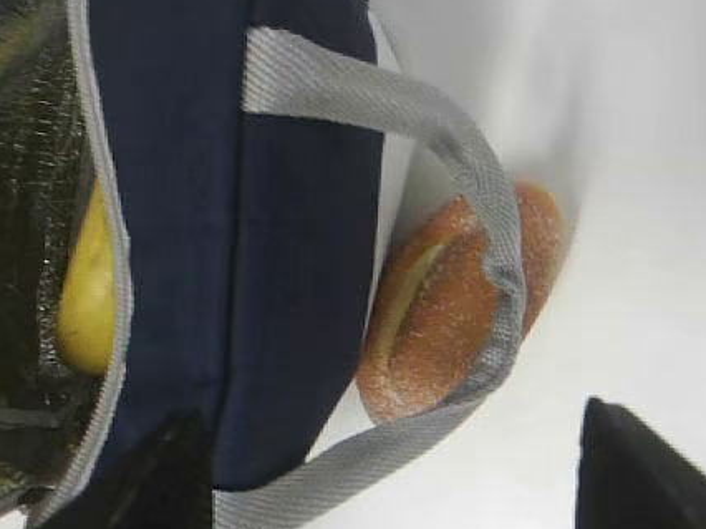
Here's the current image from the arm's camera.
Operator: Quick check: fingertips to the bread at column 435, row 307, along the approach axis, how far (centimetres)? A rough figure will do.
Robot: 16
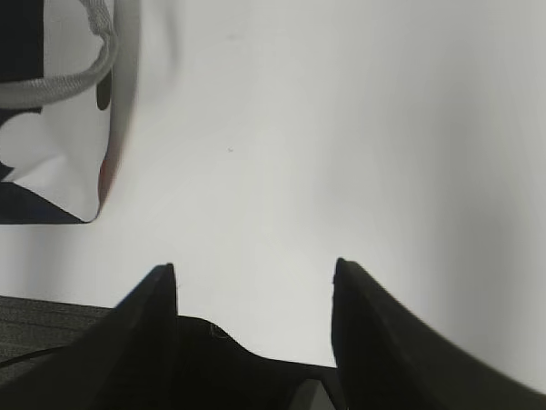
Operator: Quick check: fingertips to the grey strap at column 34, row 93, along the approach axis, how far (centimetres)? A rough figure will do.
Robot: 16
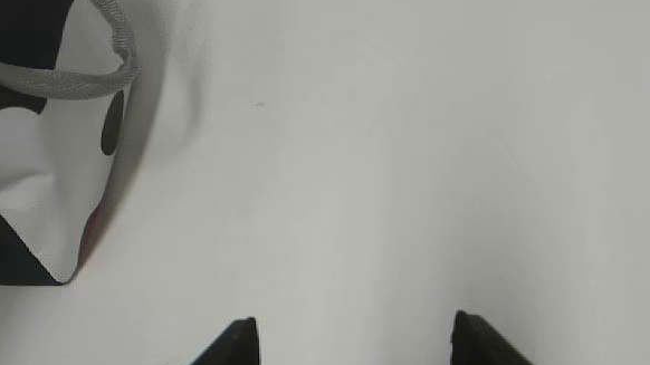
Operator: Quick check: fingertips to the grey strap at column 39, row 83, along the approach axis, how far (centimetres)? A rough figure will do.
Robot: 20
